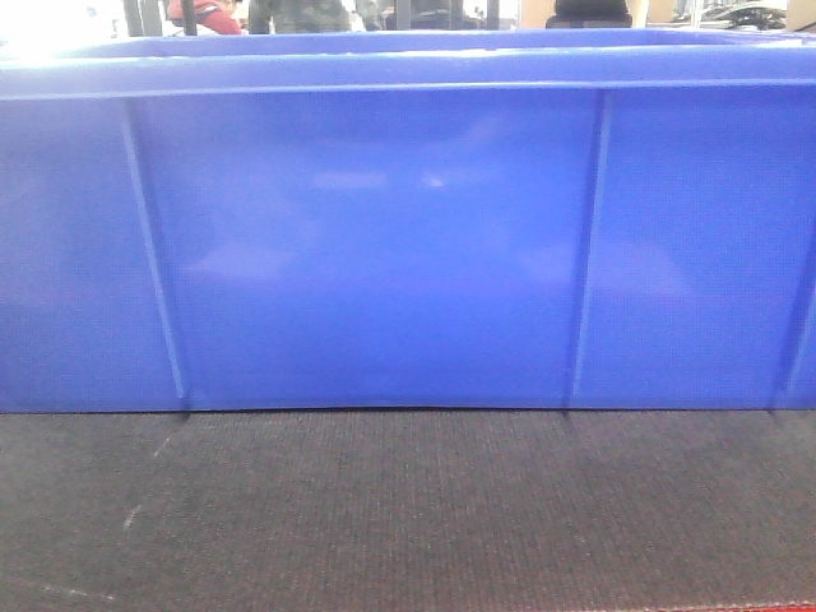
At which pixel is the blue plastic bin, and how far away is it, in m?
(505, 219), 0.274 m
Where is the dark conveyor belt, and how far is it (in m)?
(302, 508), 0.261 m
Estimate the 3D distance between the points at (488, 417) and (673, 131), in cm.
15.8
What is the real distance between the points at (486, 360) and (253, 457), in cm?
12.0
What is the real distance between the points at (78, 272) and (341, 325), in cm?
12.6
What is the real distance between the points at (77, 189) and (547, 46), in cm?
42.3
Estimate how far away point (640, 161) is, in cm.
26.7
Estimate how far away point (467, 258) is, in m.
0.281
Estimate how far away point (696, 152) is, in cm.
26.5
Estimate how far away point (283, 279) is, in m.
0.287
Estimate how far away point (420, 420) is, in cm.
32.0
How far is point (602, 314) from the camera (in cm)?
29.6
